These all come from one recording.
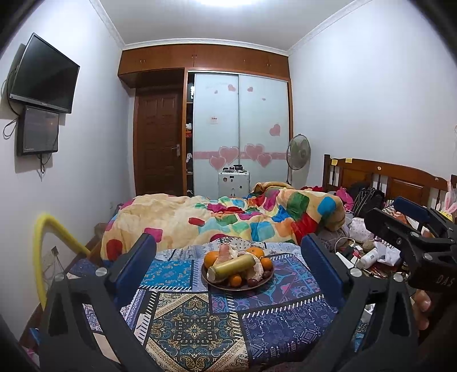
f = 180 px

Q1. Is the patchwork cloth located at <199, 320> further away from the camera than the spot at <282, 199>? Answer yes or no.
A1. no

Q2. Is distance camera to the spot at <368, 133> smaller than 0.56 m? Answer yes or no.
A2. no

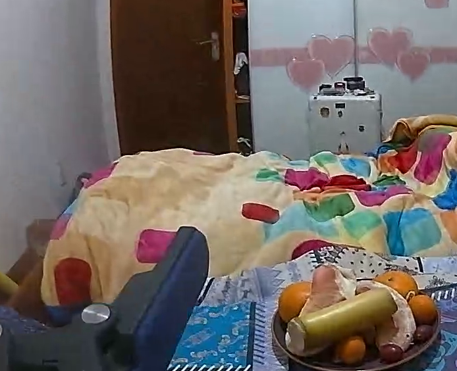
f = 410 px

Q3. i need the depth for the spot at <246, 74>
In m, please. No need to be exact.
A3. From where the picture was taken, the spot at <246, 74> is about 2.3 m away.

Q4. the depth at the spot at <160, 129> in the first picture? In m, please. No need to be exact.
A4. The distance from the camera to the spot at <160, 129> in the first picture is 2.6 m.

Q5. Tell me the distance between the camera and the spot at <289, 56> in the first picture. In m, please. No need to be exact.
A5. The camera depth at the spot at <289, 56> in the first picture is 2.1 m.

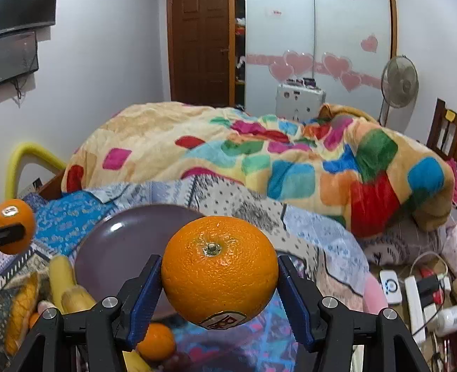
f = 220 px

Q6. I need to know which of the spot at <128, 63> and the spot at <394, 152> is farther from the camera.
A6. Of the spot at <128, 63> and the spot at <394, 152>, the more remote from the camera is the spot at <128, 63>.

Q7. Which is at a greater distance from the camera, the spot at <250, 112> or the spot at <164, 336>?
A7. For the spot at <250, 112> versus the spot at <164, 336>, the deeper object is the spot at <250, 112>.

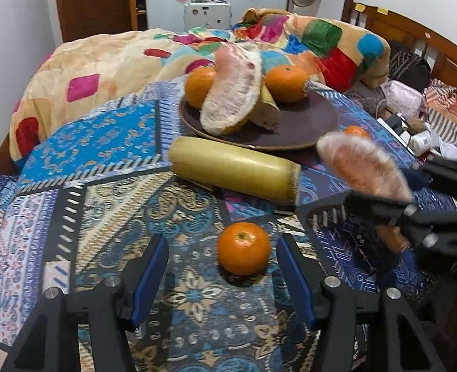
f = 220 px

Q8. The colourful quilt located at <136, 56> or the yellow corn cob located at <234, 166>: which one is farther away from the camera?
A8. Between the colourful quilt located at <136, 56> and the yellow corn cob located at <234, 166>, the greater distance from the camera belongs to the colourful quilt.

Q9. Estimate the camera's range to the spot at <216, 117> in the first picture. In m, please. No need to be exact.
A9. The spot at <216, 117> in the first picture appears at a camera distance of 2.2 m.

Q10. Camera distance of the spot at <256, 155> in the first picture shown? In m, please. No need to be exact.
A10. The range from the camera to the spot at <256, 155> in the first picture shown is 2.4 m.

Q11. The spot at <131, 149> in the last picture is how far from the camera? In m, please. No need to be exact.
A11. From the lens, the spot at <131, 149> in the last picture is about 0.2 m away.

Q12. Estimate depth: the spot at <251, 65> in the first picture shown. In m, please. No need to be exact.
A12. From where the picture was taken, the spot at <251, 65> in the first picture shown is about 2.1 m away.

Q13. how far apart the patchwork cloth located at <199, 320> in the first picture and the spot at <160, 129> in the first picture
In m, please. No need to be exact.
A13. Measured in 3D, the distance from the patchwork cloth located at <199, 320> in the first picture to the spot at <160, 129> in the first picture is 2.8 m.

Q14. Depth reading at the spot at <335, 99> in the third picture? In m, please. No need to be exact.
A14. Seen from the camera, the spot at <335, 99> in the third picture lies at a depth of 1.7 m.

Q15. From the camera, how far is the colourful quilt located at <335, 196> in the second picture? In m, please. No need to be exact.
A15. The z-distance from the camera to the colourful quilt located at <335, 196> in the second picture is 1.0 m.

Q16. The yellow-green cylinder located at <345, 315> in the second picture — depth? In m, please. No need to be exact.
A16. The yellow-green cylinder located at <345, 315> in the second picture sits 0.4 m from the camera.

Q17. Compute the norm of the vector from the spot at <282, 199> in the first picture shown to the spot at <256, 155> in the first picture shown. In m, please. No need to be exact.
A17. The estimated distance from the spot at <256, 155> in the first picture shown to the spot at <282, 199> in the first picture shown is 1.4 m.

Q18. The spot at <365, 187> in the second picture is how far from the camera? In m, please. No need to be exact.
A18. Measured from the camera, the spot at <365, 187> in the second picture is 1.1 m away.

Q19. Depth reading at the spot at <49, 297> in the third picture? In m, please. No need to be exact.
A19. The z-distance from the camera to the spot at <49, 297> in the third picture is 0.2 m.

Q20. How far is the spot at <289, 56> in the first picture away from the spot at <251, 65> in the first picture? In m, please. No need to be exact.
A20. The actual distance between the spot at <289, 56> in the first picture and the spot at <251, 65> in the first picture is close to 0.7 m.

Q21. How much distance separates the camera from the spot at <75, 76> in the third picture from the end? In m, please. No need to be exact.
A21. The spot at <75, 76> in the third picture from the end has a depth from the camera of 2.5 m.

